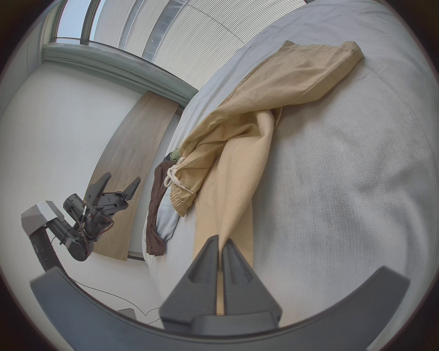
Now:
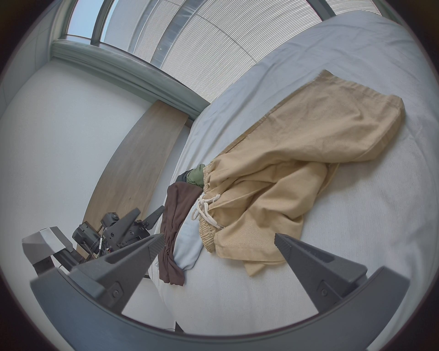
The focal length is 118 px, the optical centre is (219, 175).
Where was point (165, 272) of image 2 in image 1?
[150, 244]
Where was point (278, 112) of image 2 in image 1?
[243, 84]
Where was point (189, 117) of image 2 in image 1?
[179, 106]
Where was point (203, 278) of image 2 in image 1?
[178, 244]
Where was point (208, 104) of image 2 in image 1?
[197, 91]
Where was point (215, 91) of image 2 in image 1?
[205, 78]
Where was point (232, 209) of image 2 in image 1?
[194, 169]
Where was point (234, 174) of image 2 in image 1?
[193, 138]
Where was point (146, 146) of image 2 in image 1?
[138, 135]
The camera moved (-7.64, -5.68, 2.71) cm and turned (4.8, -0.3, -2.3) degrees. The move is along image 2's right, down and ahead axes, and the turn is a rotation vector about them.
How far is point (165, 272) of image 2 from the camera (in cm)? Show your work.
In image 1: (150, 244)
Lens distortion: too large to triangulate
Estimated depth: about 30.5 cm
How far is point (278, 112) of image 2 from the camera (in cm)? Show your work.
In image 1: (243, 84)
Lens distortion: too large to triangulate
Estimated depth: about 26.4 cm
